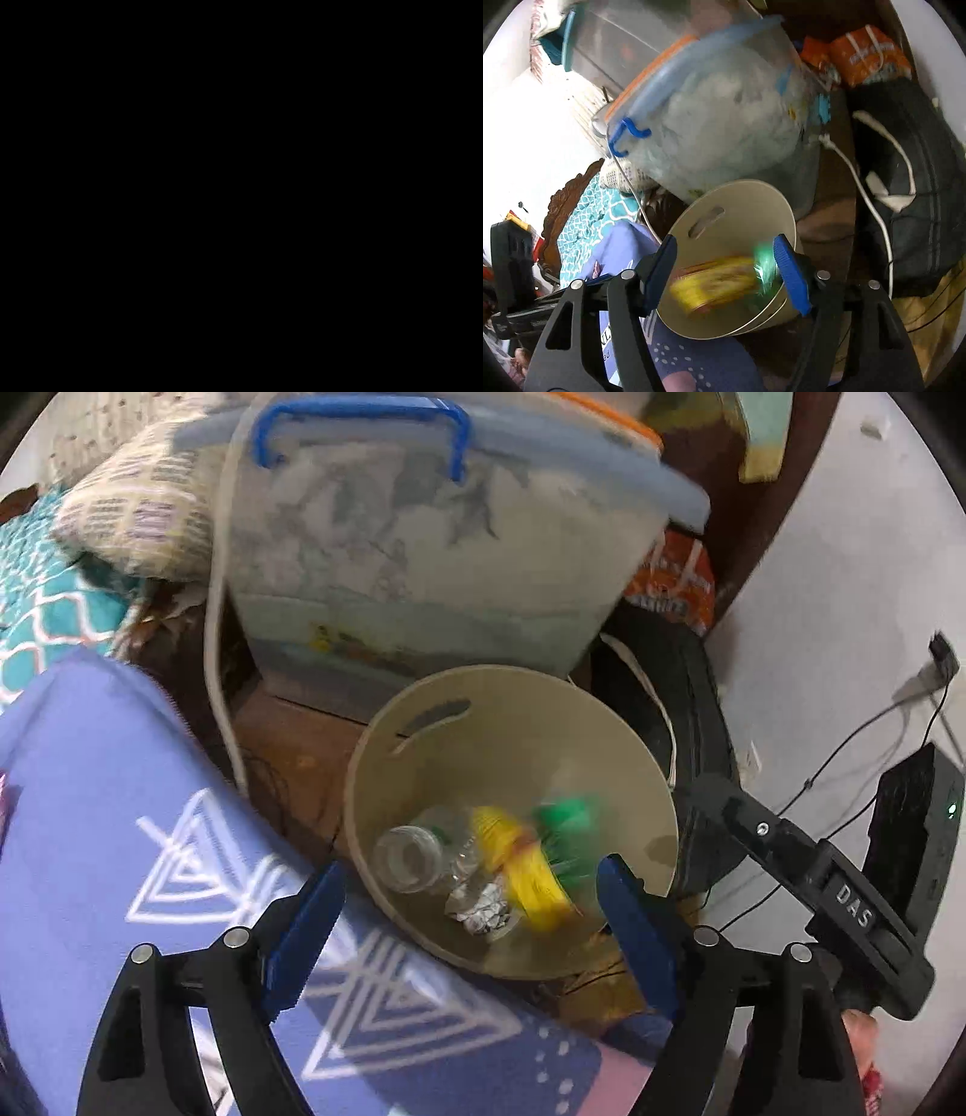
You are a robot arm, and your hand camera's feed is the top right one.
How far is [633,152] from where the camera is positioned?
0.382m

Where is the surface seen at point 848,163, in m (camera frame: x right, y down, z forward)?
(0.304, -0.073, 0.376)

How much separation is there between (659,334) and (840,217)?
0.378 m

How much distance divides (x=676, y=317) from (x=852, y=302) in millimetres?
202

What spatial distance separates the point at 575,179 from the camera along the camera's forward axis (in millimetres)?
1827

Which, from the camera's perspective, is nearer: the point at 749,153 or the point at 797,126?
the point at 749,153

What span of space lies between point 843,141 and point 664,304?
1.859 feet

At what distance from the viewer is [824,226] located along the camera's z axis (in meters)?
0.344

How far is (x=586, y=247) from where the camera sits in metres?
0.864

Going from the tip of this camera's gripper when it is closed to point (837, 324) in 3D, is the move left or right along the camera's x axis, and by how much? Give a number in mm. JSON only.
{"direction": "right", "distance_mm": 40}

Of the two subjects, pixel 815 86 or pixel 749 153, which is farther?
pixel 815 86

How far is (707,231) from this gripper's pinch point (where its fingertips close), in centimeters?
19.5

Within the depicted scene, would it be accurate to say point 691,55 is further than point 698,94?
No

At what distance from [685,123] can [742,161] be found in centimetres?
10.8

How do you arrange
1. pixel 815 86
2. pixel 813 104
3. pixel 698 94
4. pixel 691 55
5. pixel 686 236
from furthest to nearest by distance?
pixel 815 86 > pixel 813 104 > pixel 686 236 > pixel 698 94 > pixel 691 55

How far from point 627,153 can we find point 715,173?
208 mm

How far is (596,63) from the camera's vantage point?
26.5 centimetres

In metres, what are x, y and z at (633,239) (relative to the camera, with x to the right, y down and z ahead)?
(-0.224, 0.113, 0.408)

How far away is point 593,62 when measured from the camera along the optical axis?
260 millimetres

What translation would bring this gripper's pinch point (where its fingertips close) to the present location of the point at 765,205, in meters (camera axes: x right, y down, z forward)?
(0.055, -0.019, 0.120)

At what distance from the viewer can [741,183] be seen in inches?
10.07

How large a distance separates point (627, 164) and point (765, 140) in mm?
470

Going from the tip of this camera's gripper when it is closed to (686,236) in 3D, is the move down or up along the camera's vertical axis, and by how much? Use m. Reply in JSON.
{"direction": "down", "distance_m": 0.037}

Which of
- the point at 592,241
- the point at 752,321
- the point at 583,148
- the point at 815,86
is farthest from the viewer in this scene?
the point at 583,148

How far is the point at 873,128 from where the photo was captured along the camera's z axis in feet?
1.143

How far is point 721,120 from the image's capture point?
24.3 cm

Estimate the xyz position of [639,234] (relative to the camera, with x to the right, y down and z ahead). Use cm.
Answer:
(-23.3, 11.2, 46.4)
